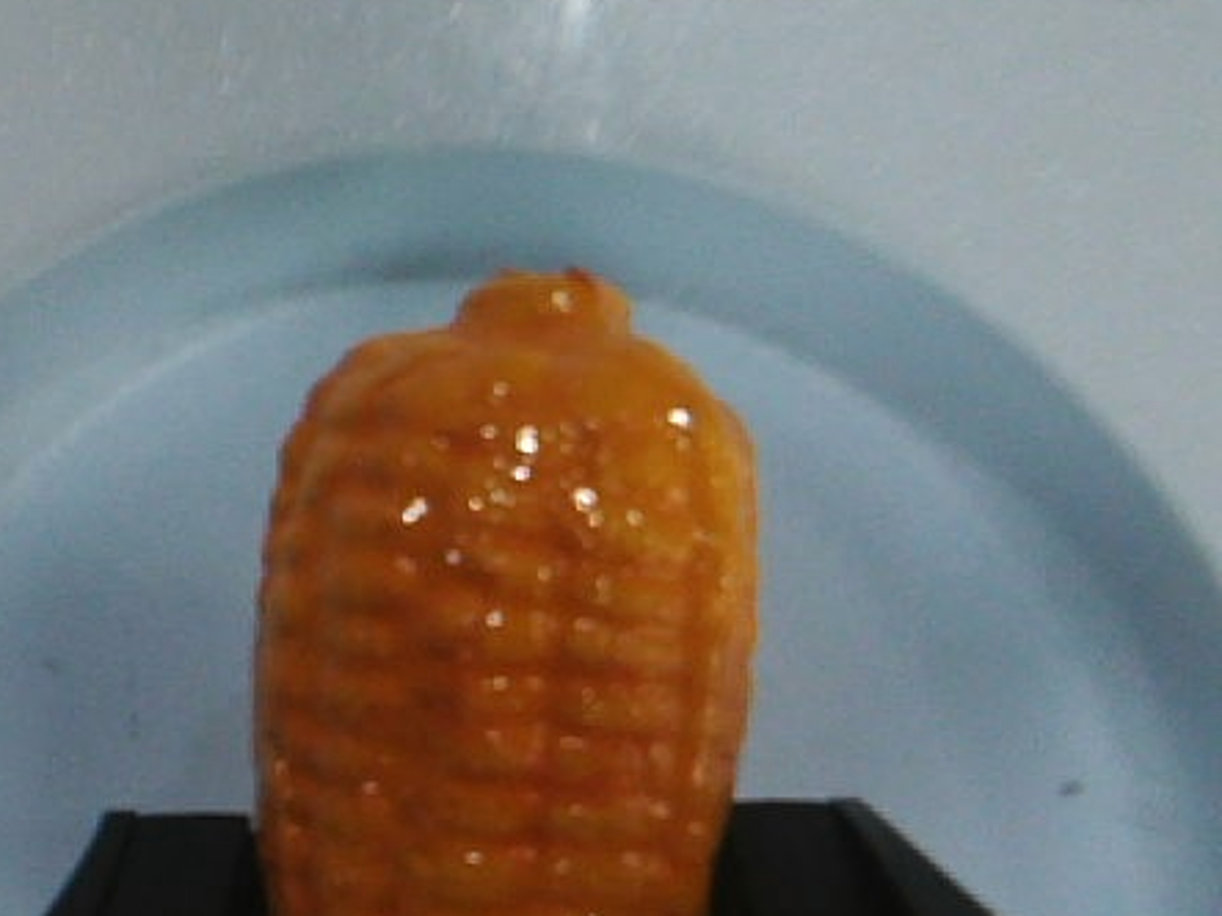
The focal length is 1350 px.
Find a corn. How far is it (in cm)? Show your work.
Location: (506, 605)
Opposite edges: (261, 751), (735, 760)
Apparent size = √((735 - 261)² + (760 - 751)²) = 474 px
Actual size ≈ 3.8 cm
Depth = focal length · actual size / apparent size = 1350 · 3.8 / 474 = 10.8 cm
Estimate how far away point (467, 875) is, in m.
0.099
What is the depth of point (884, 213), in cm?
17.4
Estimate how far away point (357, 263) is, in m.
0.172
